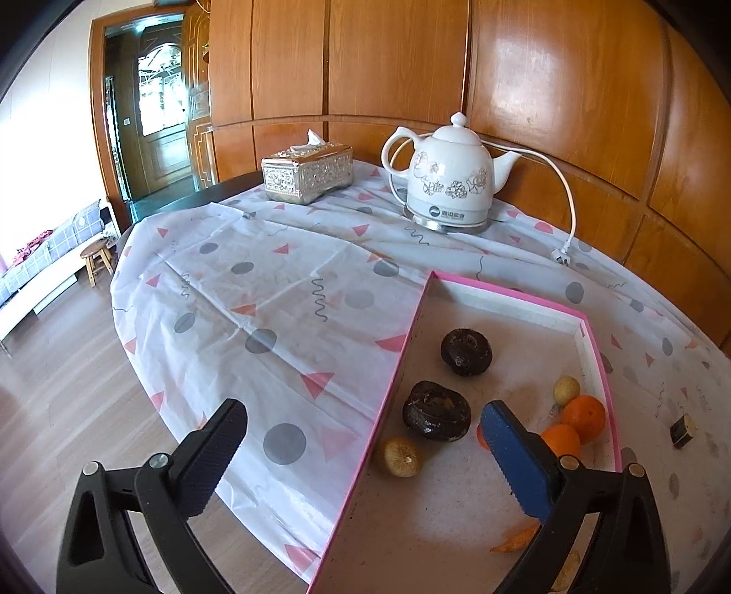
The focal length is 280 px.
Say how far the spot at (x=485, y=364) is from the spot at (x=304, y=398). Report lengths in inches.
roughly 5.5 inches
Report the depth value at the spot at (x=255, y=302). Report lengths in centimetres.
roughly 27.7 centimetres
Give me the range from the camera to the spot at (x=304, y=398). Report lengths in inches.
roughly 7.7 inches
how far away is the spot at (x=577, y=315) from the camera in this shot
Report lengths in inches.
roughly 9.2 inches
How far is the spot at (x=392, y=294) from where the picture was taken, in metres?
roughly 0.292 metres
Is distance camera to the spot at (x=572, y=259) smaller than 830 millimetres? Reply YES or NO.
YES
